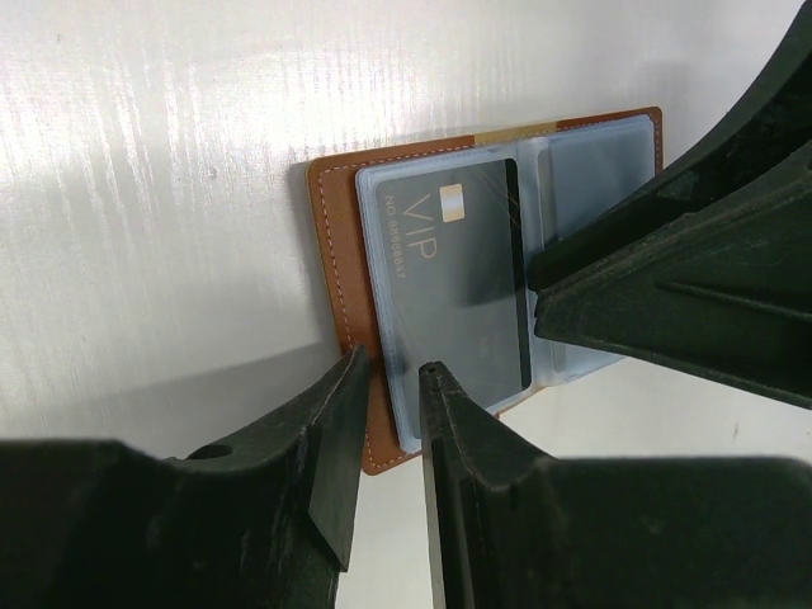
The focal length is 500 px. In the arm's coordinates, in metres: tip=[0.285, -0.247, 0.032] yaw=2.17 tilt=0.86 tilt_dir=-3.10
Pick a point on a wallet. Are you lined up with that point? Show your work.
Wallet: pixel (382, 170)
Where the gripper would land if lowered straight down: (376, 366)
Offset right in the picture ≈ 0.001 m
Offset up in the picture ≈ 0.059 m
Picture right, in the arm's axes = (cos(yaw), sin(yaw)) = (cos(2.17), sin(2.17)) = (-0.564, 0.826)
Picture up, in the arm's axes = (-sin(yaw), cos(yaw)) = (-0.826, -0.564)
Move = offset right × picture right + offset up × picture up = 0.001 × (-0.564, 0.826) + 0.059 × (-0.826, -0.564) = (-0.049, -0.032) m
Target = tip + move = (0.285, -0.247) + (-0.049, -0.032) = (0.236, -0.279) m
Length of the move = √((-0.049)² + (-0.032)²) = 0.059 m
Lined up (within 0.02 m)? 0.059 ≥ 0.02, so no
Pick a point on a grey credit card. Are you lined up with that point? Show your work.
Grey credit card: pixel (449, 222)
Where the gripper would land if lowered straight down: (376, 366)
Offset right in the picture ≈ 0.024 m
Offset up in the picture ≈ 0.044 m
Picture right, in the arm's axes = (cos(yaw), sin(yaw)) = (cos(2.17), sin(2.17)) = (-0.564, 0.826)
Picture up, in the arm's axes = (-sin(yaw), cos(yaw)) = (-0.826, -0.564)
Move = offset right × picture right + offset up × picture up = 0.024 × (-0.564, 0.826) + 0.044 × (-0.826, -0.564) = (-0.050, -0.005) m
Target = tip + move = (0.285, -0.247) + (-0.050, -0.005) = (0.235, -0.252) m
Length of the move = √((-0.050)² + (-0.005)²) = 0.050 m
Lined up (within 0.02 m)? 0.050 ≥ 0.02, so no
